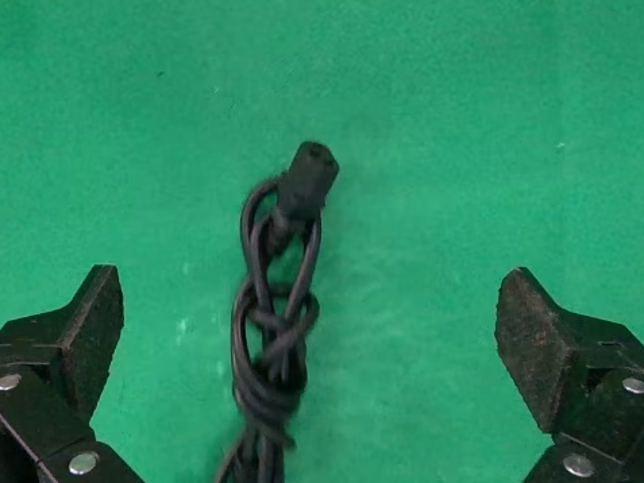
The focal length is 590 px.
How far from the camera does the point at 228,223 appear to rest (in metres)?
0.294

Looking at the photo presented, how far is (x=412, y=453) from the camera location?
31.5cm

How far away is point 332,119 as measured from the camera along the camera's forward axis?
288mm

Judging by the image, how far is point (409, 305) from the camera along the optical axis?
30.3cm

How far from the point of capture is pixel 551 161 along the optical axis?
0.963ft

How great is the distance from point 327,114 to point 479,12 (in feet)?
0.276

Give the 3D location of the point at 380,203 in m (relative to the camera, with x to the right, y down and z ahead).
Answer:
(0.028, -0.019, 0.294)

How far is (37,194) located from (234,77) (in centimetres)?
11.7

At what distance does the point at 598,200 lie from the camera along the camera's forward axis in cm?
29.8

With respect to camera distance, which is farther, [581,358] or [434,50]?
[434,50]

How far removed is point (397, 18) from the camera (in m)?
0.282

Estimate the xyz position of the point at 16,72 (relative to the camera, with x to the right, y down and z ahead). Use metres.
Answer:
(-0.152, -0.084, 0.281)

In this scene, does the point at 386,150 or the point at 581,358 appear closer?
the point at 581,358

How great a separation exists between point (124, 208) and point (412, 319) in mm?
157

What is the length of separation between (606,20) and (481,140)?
0.077 m

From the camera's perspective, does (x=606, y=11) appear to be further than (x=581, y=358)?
Yes

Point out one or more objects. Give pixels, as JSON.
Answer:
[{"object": "cord", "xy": [276, 356]}]

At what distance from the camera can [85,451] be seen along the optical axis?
8.5 centimetres
